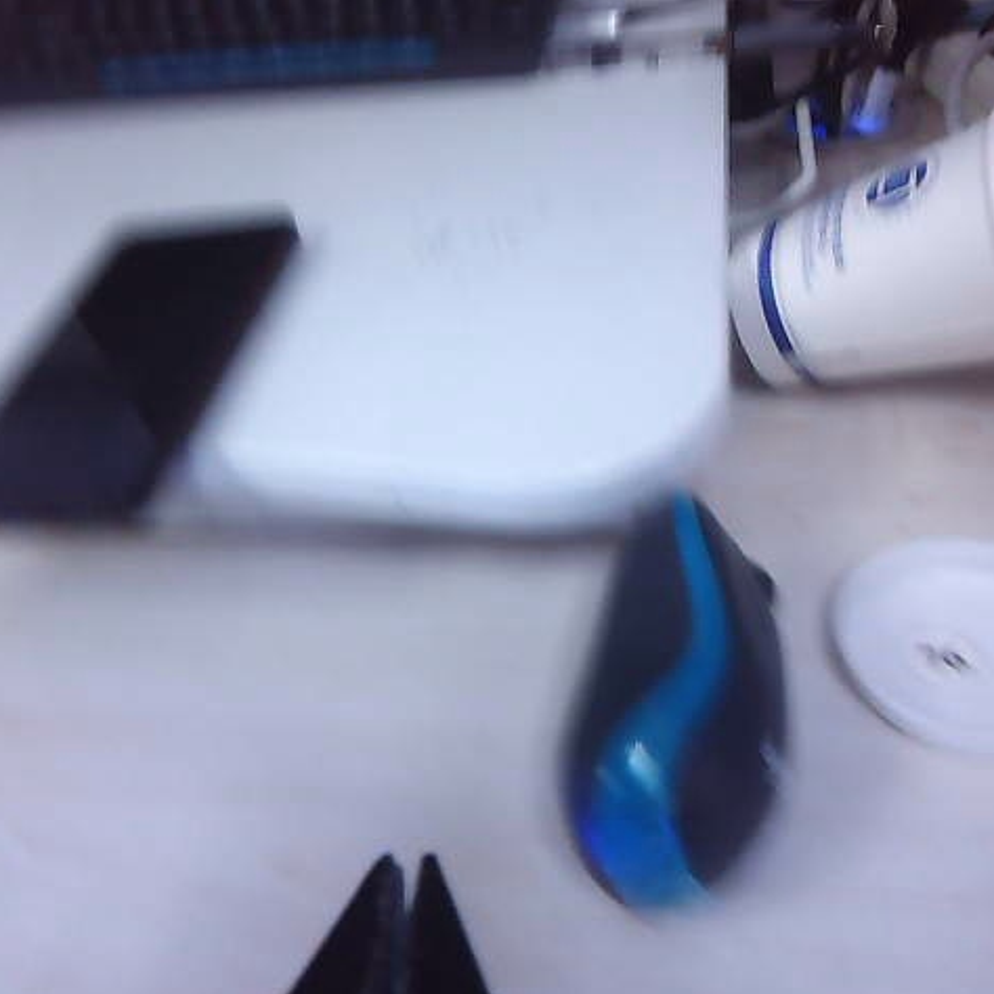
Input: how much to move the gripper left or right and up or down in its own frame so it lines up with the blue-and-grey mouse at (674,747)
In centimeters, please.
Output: Shift 4.1 centimeters to the right and 6.0 centimeters down.
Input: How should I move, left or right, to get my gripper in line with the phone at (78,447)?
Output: Pretty sure it's left.
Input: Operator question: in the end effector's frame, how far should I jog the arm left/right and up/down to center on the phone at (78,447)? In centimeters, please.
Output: To line the gripper up with the phone at (78,447) in its own frame, it should move 11.6 centimeters to the left and 4.9 centimeters down.
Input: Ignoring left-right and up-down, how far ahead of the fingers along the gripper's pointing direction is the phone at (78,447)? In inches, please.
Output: The phone at (78,447) is 6.9 inches ahead.
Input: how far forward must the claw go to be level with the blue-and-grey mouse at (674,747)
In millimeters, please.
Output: 74 millimeters from the fingertips.
